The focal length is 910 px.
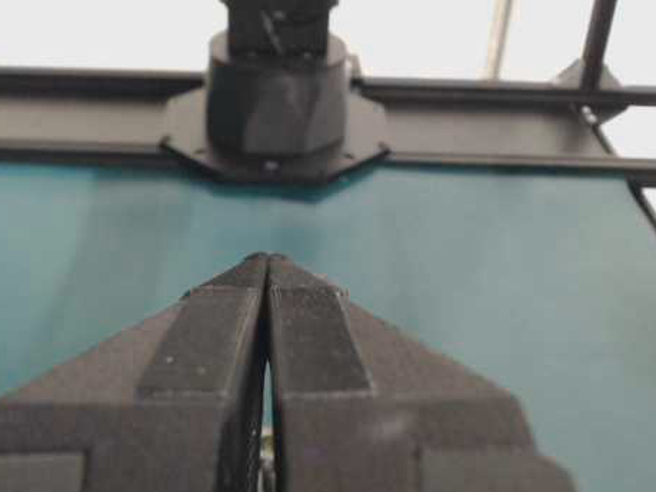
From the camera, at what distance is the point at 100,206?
72.5 cm

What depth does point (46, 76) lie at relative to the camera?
3.005ft

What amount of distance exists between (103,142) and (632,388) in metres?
0.485

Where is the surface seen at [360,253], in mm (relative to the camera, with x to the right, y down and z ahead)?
(24, 6, 681)

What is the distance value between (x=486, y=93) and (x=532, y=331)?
0.388 m

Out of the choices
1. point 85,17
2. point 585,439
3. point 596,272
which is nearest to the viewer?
point 585,439

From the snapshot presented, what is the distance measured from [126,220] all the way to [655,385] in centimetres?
40.0

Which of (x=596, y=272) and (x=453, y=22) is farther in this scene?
(x=453, y=22)

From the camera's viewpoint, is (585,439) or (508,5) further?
(508,5)

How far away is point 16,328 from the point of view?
1.931 feet

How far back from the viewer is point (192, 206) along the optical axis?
28.76 inches

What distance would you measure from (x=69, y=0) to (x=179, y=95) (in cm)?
93.4

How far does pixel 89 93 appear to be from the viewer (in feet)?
2.991

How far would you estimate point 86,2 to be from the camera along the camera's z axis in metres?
1.734

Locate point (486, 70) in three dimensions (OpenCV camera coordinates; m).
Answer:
(0.329, -0.364, 1.904)

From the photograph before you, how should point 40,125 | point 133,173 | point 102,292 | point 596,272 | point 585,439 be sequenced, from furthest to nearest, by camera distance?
point 40,125
point 133,173
point 596,272
point 102,292
point 585,439

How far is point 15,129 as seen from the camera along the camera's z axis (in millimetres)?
837

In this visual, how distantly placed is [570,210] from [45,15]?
1.312 m

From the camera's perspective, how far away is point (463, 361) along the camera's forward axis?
58.1 centimetres

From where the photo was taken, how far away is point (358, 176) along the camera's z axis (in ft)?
2.577

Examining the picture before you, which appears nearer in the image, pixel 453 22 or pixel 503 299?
pixel 503 299

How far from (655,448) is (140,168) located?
1.550 ft

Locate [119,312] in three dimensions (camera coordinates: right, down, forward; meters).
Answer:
(-0.141, 0.045, 0.608)
